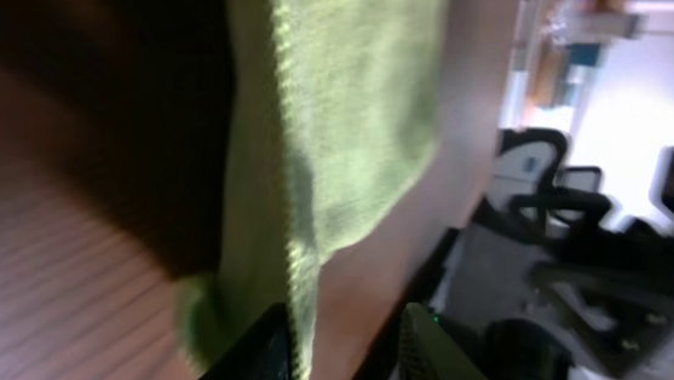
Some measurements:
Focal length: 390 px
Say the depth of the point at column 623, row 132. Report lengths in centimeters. Somewhere near 303.8 cm.
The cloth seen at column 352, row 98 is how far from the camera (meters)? 0.228 m from the camera.
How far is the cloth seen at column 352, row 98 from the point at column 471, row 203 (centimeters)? About 60.4 cm.
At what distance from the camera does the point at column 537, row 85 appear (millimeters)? Roughly 1153 mm from the viewpoint.
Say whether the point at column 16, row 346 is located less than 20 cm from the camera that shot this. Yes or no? yes
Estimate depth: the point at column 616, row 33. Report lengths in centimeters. 146.2 cm from the camera.
